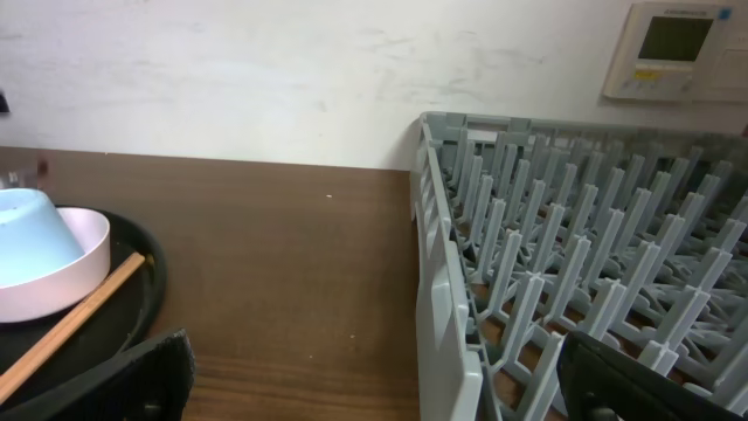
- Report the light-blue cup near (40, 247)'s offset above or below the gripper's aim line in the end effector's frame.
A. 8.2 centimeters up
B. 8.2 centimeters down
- B
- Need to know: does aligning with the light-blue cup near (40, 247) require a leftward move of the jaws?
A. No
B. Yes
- B
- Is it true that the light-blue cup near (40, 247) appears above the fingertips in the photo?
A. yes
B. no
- A
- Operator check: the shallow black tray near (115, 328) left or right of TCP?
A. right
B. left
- B
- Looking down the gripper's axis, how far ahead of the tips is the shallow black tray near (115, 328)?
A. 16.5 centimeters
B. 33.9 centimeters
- A
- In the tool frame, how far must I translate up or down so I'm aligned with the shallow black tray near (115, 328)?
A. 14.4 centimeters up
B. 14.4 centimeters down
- B
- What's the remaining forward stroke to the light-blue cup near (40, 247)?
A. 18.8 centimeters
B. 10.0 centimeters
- A
